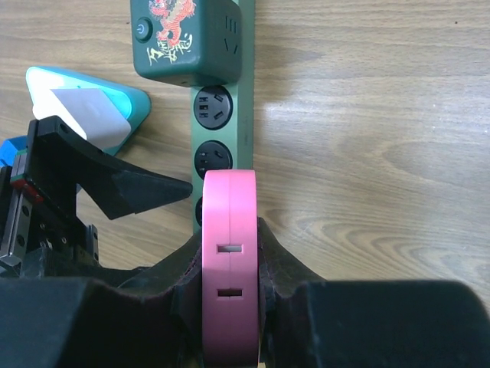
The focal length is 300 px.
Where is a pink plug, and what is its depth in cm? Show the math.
Position in the image: (230, 230)
Edges: (202, 267), (258, 267)
Apparent size = 258 − 202 = 56 px
Physical size ≈ 1.7 cm
Depth = focal length × physical size ÷ apparent size = 300 × 1.7 ÷ 56 = 9.1 cm
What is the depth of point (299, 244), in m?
0.26
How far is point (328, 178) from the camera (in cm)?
24.1
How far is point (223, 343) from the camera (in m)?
0.09
